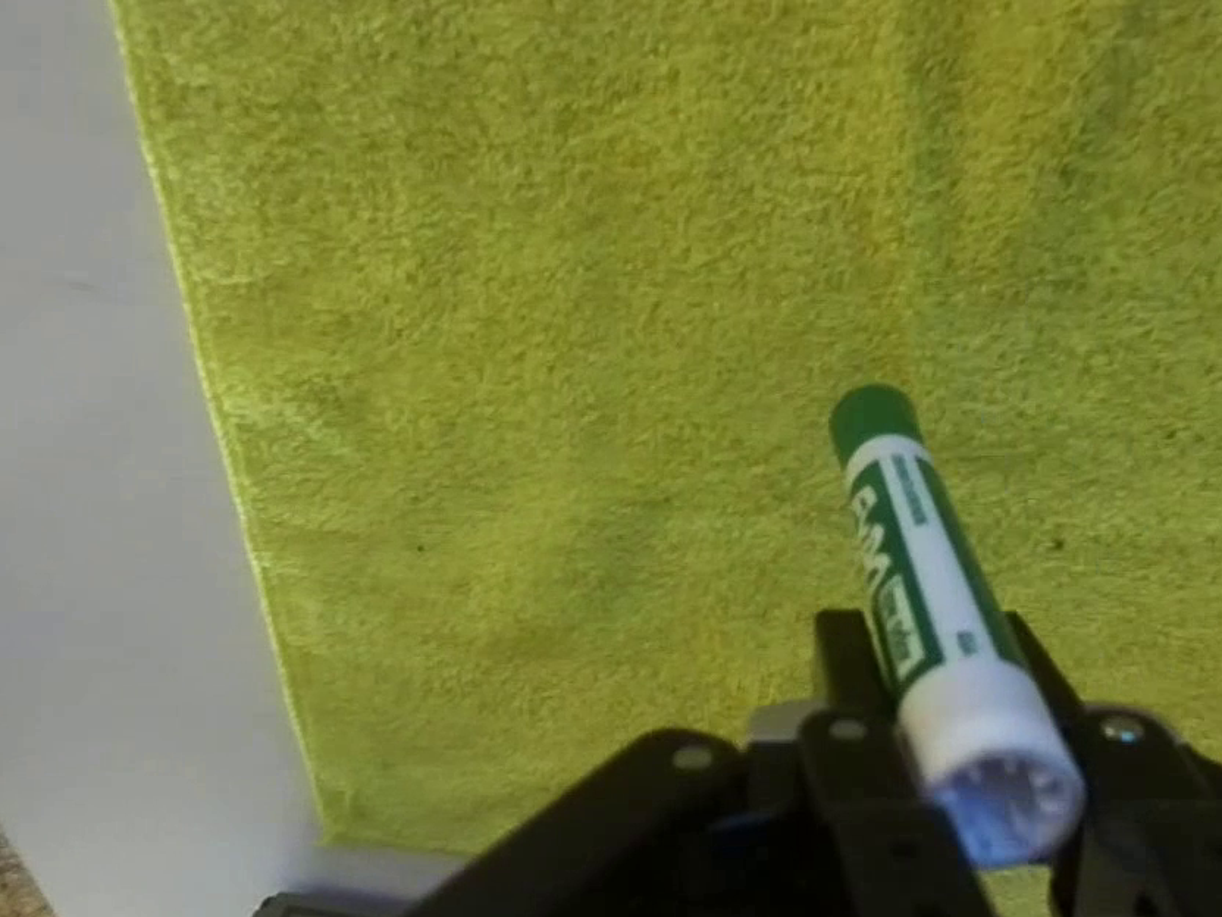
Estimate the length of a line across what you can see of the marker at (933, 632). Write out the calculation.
Real size ~ 1.7 cm
Edges: (883, 656), (995, 604)
Apparent size = sqrt((995 - 883)**2 + (656 - 604)**2) = 123 px
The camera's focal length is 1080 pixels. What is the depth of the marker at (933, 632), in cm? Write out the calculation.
Distance from the camera = focal length * real size / apparent size = 1080 * 1.7 / 123 = 14.9 cm
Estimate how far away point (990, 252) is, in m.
0.249
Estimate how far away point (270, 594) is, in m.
0.318
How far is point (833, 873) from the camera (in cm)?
9.8
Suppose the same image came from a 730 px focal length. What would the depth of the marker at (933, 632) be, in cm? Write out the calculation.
Distance from the camera = focal length * real size / apparent size = 730 * 1.7 / 123 = 10.1 cm
